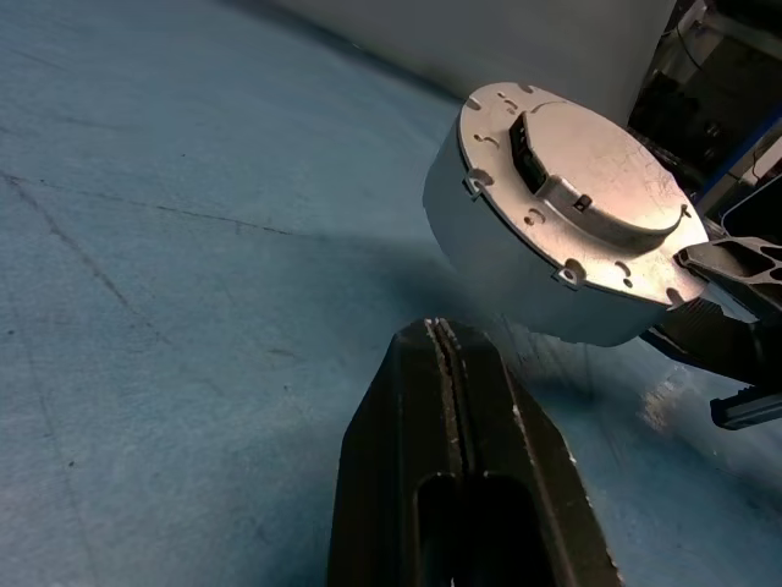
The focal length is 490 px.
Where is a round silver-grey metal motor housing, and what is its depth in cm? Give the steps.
Position in the image: (560, 219)
Endpoints: (439, 152), (697, 295)
Size in the image = sqrt((697 - 439)^2 + (295 - 152)^2) = 295 px
Real size ≈ 8.3 cm
Distance from the camera = focal length * real size / size in the image = 490 * 8.3 / 295 = 13.8 cm
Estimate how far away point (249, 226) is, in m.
0.161
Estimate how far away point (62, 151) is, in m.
0.144
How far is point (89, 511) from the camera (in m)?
0.076
